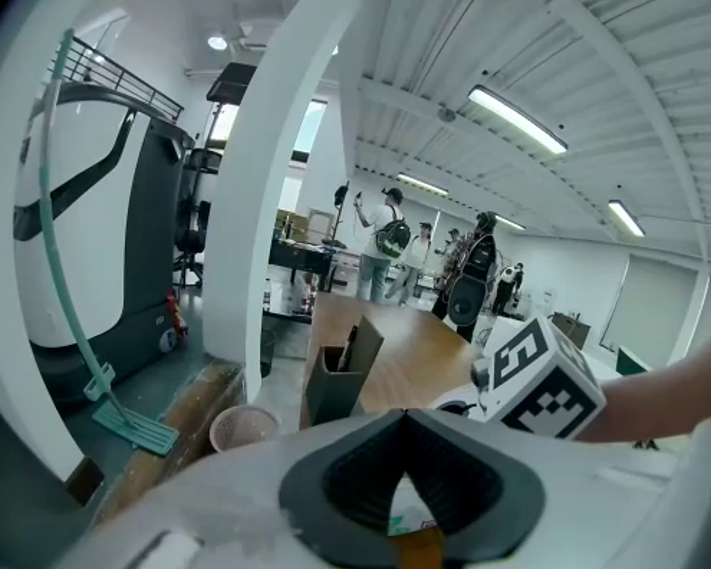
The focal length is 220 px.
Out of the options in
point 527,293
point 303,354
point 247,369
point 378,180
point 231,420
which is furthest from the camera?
point 378,180

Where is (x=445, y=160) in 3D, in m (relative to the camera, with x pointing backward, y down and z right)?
(-3.324, -2.224, 1.506)

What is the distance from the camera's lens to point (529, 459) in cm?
4.4

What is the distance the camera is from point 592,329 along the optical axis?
101.83 inches

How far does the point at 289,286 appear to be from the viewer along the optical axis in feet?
7.545

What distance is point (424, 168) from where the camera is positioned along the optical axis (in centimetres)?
384.9

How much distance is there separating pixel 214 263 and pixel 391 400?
0.908 m

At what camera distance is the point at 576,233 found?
302.4 centimetres

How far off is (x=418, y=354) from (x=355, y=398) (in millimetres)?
354

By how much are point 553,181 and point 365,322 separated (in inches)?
144.29

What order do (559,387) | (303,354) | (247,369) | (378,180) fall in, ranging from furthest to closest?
1. (378,180)
2. (303,354)
3. (247,369)
4. (559,387)

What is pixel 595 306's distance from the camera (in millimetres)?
2597

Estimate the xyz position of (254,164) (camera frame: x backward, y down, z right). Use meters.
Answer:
(-0.817, -0.485, -0.420)

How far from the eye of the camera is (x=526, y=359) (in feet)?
0.373

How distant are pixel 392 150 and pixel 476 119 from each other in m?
1.916

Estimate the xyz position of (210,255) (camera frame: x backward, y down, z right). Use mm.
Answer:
(-887, -131, -632)

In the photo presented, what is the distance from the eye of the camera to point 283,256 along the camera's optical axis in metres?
1.452

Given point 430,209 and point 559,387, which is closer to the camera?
point 559,387

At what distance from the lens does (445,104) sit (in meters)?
1.969

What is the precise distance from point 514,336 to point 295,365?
1676 millimetres

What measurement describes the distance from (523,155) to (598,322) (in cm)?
341.1

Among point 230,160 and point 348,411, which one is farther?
point 230,160

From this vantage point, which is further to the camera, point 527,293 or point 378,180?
point 378,180
